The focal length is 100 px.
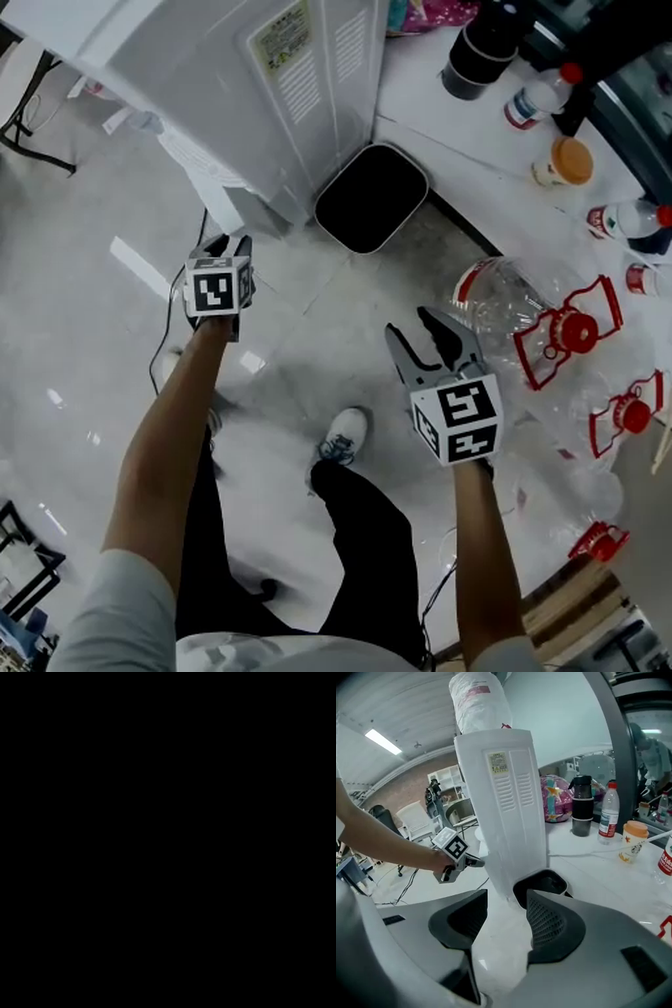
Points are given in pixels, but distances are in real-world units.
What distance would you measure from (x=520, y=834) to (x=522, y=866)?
0.175m

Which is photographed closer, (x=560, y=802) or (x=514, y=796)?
(x=514, y=796)

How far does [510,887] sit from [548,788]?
22.47 inches

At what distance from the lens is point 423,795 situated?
8.999 feet

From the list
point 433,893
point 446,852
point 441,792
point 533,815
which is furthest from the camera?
point 441,792

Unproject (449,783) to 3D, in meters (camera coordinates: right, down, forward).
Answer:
(-1.779, -1.813, 2.740)

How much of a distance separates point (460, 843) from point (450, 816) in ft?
4.233

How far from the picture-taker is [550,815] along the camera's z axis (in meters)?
0.503

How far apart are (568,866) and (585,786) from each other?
35.9 centimetres

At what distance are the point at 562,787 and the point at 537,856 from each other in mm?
379

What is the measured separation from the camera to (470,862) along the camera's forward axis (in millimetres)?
332

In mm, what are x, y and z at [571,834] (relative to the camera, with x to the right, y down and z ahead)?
(324, -28, 417)

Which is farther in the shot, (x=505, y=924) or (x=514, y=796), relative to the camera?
(x=505, y=924)

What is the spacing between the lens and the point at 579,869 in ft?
1.132

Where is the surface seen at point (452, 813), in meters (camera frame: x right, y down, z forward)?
(-0.776, -0.412, 1.404)

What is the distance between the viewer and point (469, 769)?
280 millimetres

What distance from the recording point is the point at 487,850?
40.8 centimetres

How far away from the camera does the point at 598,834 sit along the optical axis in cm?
31.1

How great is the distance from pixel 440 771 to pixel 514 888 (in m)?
3.763

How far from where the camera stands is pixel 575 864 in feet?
1.186

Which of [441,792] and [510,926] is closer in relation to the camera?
[510,926]

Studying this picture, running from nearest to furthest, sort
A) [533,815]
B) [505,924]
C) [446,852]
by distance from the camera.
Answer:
[446,852] → [533,815] → [505,924]

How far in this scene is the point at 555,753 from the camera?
542 millimetres
